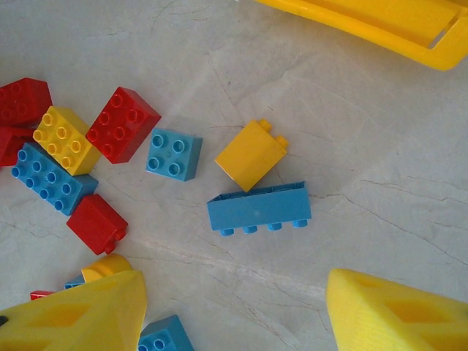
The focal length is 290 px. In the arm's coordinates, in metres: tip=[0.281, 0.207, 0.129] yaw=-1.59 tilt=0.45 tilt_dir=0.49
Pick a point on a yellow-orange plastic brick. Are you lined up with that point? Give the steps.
Yellow-orange plastic brick: pixel (254, 151)
Where the gripper would land: (266, 223)
Error right in the picture: about -0.009 m
Error up in the picture: about 0.045 m
Picture right, in the arm's axes = (cos(yaw), sin(yaw)) = (cos(-1.59), sin(-1.59)) = (-0.019, -1.000)
Picture up, in the arm's axes = (-sin(yaw), cos(yaw)) = (1.000, -0.019)
Move = error right * picture right + error up * picture up = -0.009 * (-0.019, -1.000) + 0.045 * (1.000, -0.019) = (0.045, 0.008) m
Target = tip + move = (0.281, 0.207) + (0.045, 0.008) = (0.326, 0.215) m
Length of the move = sqrt(0.045^2 + 0.008^2) = 0.046 m
Lined up (within 0.02 m)? 0.046 >= 0.02, so no
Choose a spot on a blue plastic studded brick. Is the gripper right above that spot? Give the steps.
Blue plastic studded brick: pixel (36, 168)
Where the gripper would land: (266, 223)
Error right in the picture: about -0.184 m
Error up in the picture: about 0.034 m
Picture right, in the arm's axes = (cos(yaw), sin(yaw)) = (cos(-1.59), sin(-1.59)) = (-0.019, -1.000)
Picture up, in the arm's axes = (-sin(yaw), cos(yaw)) = (1.000, -0.019)
Move = error right * picture right + error up * picture up = -0.184 * (-0.019, -1.000) + 0.034 * (1.000, -0.019) = (0.037, 0.183) m
Target = tip + move = (0.281, 0.207) + (0.037, 0.183) = (0.318, 0.390) m
Length of the move = sqrt(0.037^2 + 0.183^2) = 0.187 m
Lined up (within 0.02 m)? 0.187 >= 0.02, so no
